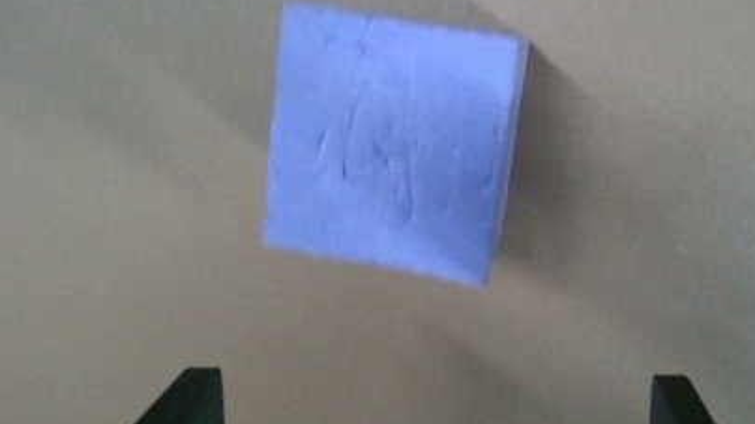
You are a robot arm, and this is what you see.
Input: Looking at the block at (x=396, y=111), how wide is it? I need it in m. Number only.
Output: 0.060
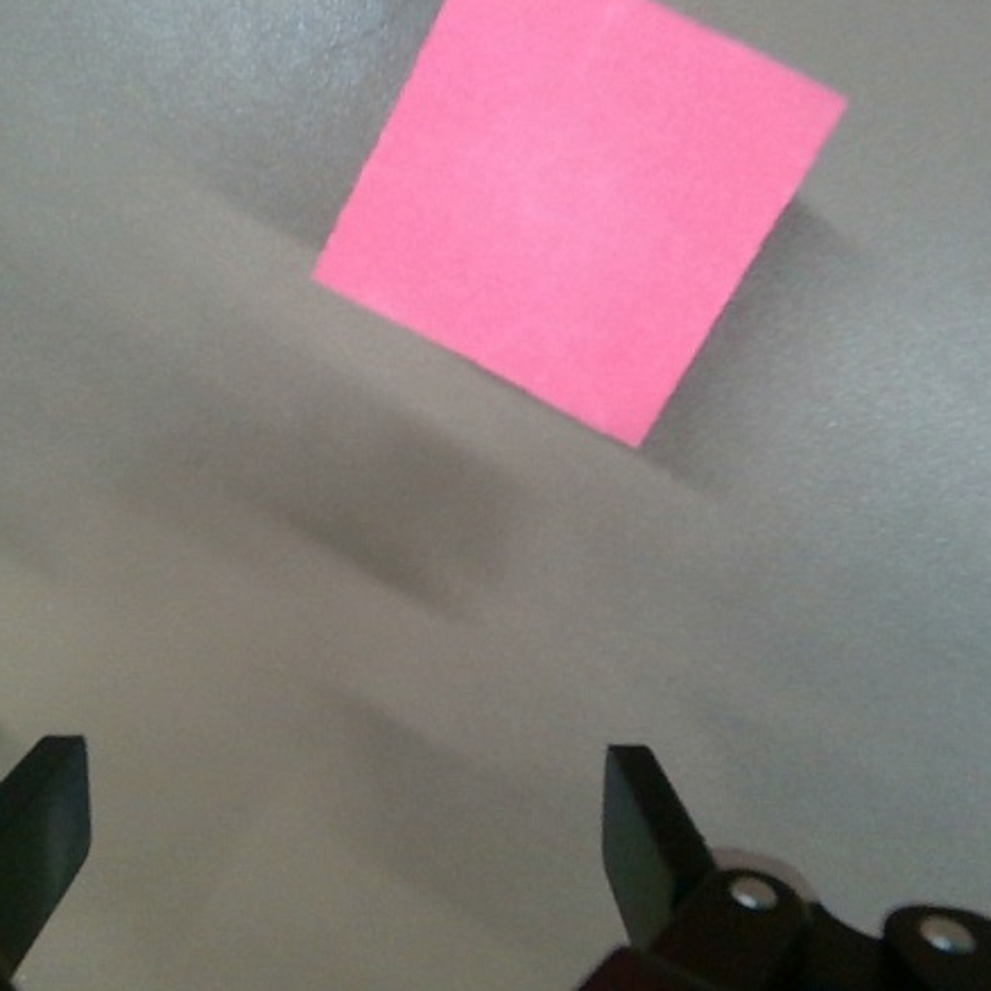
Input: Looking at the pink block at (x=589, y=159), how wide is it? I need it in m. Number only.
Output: 0.058
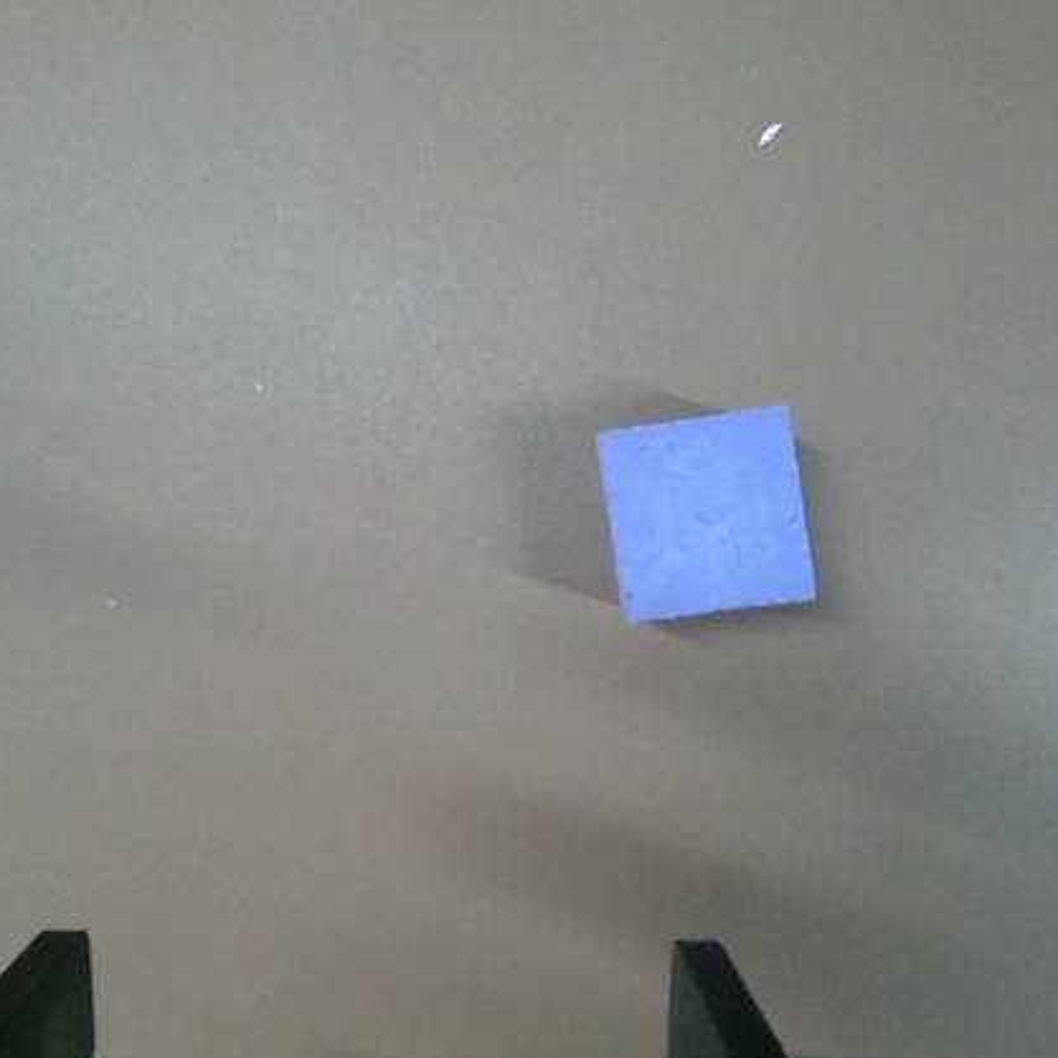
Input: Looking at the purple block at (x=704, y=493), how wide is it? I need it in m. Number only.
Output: 0.058
